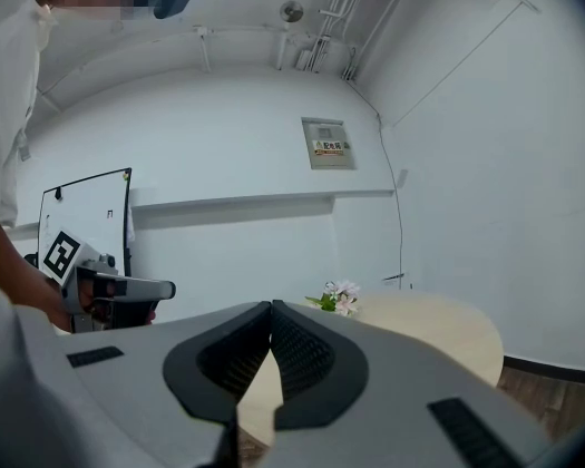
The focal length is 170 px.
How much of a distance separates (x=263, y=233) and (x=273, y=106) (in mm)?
1179

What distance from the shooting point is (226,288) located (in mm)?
1206

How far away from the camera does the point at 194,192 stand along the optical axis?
106.0 centimetres

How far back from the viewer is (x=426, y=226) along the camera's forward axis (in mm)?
1301

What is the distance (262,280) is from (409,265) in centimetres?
133.7

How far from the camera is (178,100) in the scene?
3.598ft

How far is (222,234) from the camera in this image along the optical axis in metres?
1.24

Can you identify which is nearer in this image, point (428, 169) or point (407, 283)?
point (428, 169)

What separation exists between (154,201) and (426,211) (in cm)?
218.8

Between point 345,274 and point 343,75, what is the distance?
2303mm

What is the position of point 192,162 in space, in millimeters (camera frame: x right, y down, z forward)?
(-756, -541, 1079)

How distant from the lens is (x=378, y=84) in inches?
53.87

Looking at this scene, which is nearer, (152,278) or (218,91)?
(152,278)

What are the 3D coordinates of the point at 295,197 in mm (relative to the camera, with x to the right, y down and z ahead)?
(30, -298, 1368)

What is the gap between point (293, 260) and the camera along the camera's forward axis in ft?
4.45

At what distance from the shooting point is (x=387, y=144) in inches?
58.83

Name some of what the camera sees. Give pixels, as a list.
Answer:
- whiteboard (86,216)

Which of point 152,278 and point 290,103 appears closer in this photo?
point 152,278
